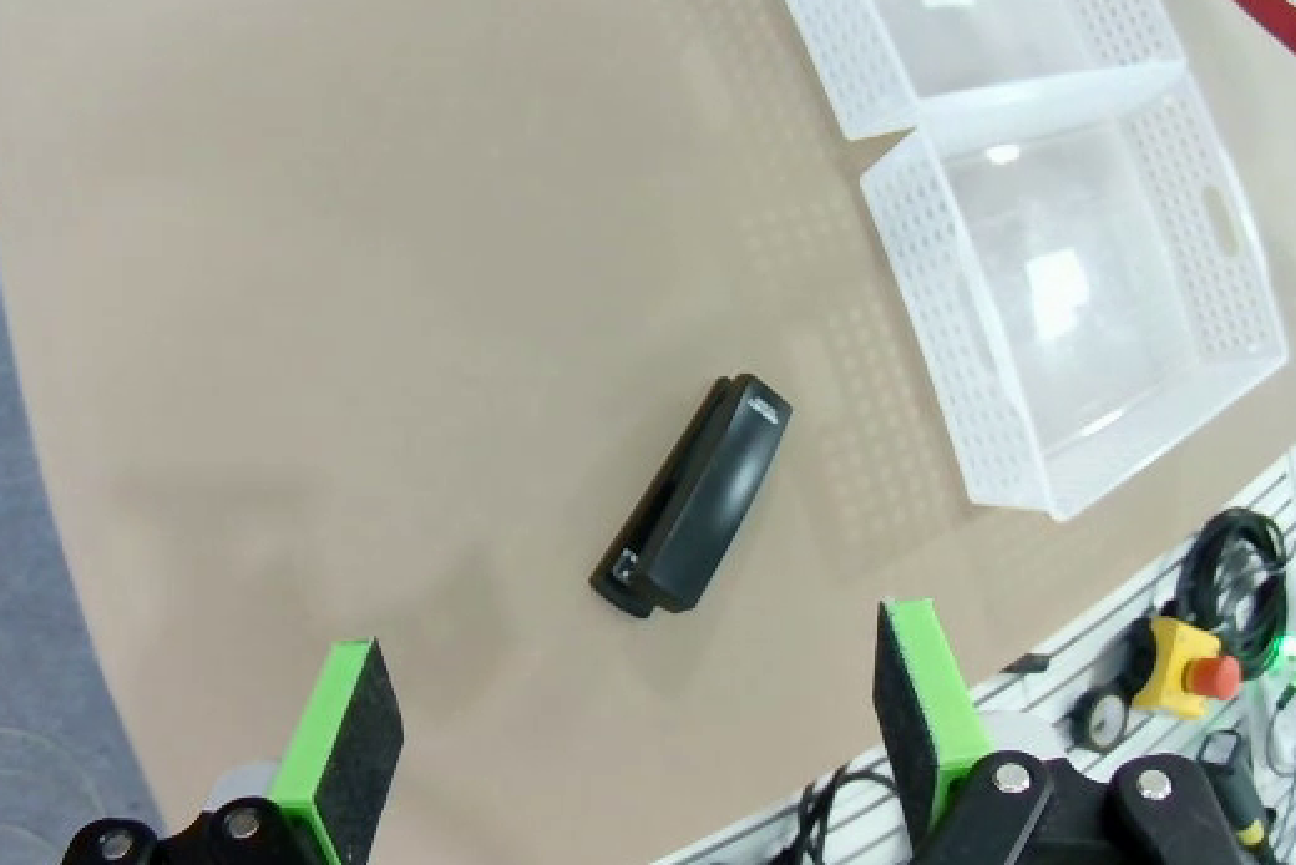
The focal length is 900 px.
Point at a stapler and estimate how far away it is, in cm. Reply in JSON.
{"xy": [694, 499], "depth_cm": 37.7}
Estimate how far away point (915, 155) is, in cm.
41.7
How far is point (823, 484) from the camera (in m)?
0.444
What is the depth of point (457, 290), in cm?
41.0
